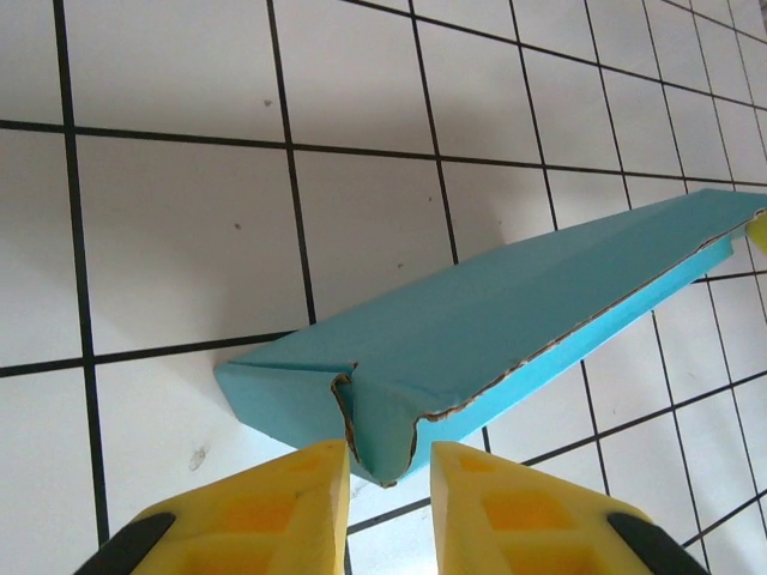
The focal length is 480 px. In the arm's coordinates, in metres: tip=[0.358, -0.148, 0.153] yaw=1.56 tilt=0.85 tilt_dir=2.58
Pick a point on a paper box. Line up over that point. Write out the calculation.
Paper box: at (414, 368)
Going straight down, the gripper lands at: (223, 429)
Offset right in the image ~ 0.012 m
Offset up in the image ~ 0.019 m
Image right, in the arm's axes = (cos(yaw), sin(yaw)) = (cos(1.56), sin(1.56)) = (0.011, 1.000)
Image up, in the arm's axes = (-sin(yaw), cos(yaw)) = (-1.000, 0.011)
Move = offset right * image right + offset up * image up = 0.012 * (0.011, 1.000) + 0.019 * (-1.000, 0.011) = (-0.019, 0.012) m
New position = tip + move = (0.358, -0.148) + (-0.019, 0.012) = (0.339, -0.136) m
Length of the move = sqrt((-0.019)**2 + 0.012**2) = 0.022 m
Already lined up (within 0.02 m)? 0.022 >= 0.02, so no
